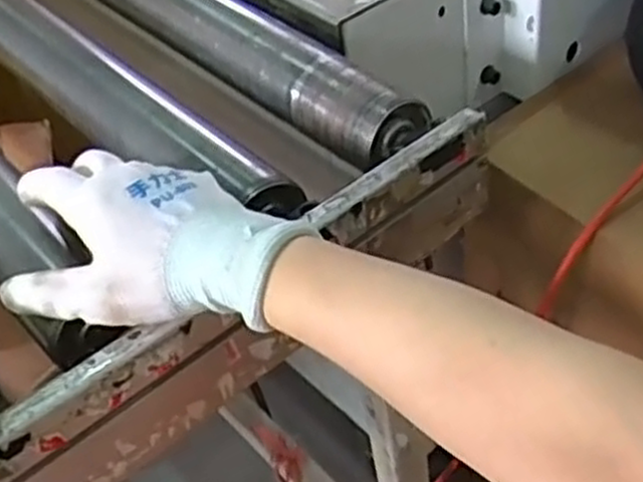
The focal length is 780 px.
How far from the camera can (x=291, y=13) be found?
2.050 ft

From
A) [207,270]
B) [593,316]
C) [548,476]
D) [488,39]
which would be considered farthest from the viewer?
[488,39]

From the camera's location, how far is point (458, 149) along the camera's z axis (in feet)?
1.57

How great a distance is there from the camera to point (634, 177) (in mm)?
579

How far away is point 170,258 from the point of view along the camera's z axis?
37.4 centimetres

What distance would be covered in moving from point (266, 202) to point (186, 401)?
124 mm

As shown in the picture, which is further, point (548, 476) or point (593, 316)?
point (593, 316)

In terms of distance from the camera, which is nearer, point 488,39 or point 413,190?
point 413,190

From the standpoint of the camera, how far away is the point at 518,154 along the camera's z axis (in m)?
0.67

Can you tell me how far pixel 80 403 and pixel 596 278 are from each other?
1.318 ft

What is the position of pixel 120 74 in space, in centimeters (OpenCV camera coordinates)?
(-13.7, -11.3, 57.5)

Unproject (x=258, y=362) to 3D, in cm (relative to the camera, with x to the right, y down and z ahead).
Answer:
(-3.6, 7.1, 45.6)

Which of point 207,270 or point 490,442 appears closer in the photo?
point 490,442

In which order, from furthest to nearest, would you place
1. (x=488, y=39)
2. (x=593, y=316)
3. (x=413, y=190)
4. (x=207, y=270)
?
(x=488, y=39)
(x=593, y=316)
(x=413, y=190)
(x=207, y=270)

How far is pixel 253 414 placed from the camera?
3.419 ft

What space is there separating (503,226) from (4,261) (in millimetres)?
404

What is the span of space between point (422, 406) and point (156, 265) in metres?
0.14

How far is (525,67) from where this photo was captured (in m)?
0.70

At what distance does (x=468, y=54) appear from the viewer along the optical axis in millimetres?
685

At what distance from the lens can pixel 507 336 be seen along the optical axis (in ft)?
0.99

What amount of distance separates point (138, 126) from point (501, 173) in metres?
0.30

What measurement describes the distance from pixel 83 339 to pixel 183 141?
149 mm

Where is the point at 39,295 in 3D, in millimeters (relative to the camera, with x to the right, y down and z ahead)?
(-134, 28, 392)
